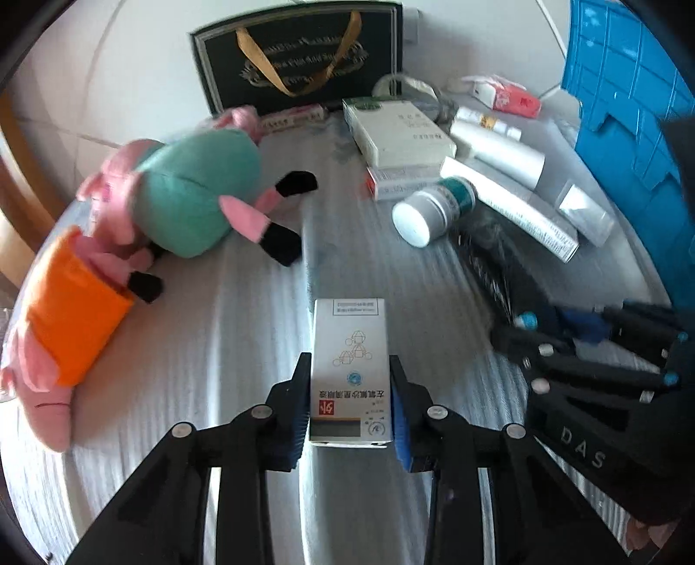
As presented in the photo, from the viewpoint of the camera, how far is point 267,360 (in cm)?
14.1

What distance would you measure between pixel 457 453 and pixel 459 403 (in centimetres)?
7.1

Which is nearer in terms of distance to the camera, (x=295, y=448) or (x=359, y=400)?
(x=295, y=448)

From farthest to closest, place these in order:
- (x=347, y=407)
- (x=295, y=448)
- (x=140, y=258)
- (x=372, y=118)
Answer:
1. (x=372, y=118)
2. (x=140, y=258)
3. (x=347, y=407)
4. (x=295, y=448)

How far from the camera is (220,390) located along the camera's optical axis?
13.2 cm

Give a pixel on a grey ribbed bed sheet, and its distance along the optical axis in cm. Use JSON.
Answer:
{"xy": [196, 348], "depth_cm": 14.6}

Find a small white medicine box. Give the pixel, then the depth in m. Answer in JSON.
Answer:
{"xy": [351, 370], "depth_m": 0.099}

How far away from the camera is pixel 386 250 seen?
6.91 inches

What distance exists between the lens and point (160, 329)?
0.154 metres

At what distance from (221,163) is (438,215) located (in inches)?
5.74

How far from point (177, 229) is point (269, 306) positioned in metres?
0.080

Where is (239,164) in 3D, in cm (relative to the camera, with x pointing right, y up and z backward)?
(-7.3, 8.9, -15.9)

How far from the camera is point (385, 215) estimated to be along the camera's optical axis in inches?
7.60

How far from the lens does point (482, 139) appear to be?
0.200 m

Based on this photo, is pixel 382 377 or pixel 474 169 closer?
pixel 382 377

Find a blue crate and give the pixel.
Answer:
[630, 109]

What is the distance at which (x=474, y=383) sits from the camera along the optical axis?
0.415 ft

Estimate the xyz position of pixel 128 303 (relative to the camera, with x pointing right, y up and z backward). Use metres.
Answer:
(-0.151, -0.007, -0.141)

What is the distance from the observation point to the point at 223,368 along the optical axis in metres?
0.139

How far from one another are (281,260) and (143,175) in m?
0.120
